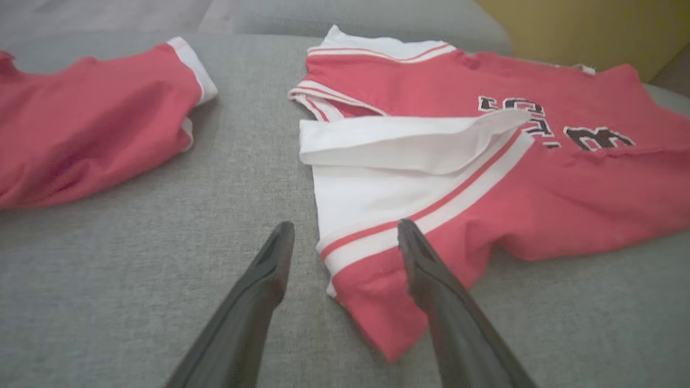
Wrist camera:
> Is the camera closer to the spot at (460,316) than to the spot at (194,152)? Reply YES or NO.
YES.
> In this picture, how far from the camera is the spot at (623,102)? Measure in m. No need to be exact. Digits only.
0.28
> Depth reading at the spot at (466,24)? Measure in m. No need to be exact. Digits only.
0.49
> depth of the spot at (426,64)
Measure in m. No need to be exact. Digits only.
0.25
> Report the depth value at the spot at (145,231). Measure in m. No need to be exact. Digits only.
0.12
